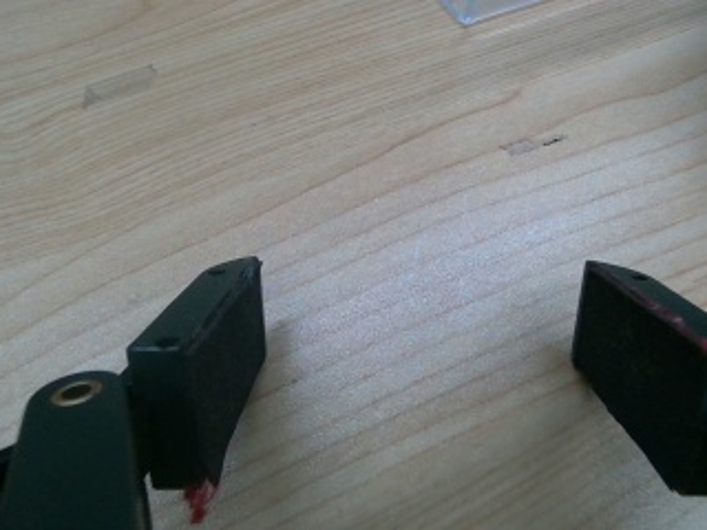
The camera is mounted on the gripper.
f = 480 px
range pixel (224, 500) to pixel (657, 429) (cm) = 10
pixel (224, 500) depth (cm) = 13
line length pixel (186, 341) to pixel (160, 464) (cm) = 2
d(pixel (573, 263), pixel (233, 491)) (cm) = 12
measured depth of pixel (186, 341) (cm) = 7
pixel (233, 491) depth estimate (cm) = 13
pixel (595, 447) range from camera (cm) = 13
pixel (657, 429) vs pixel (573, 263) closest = pixel (657, 429)
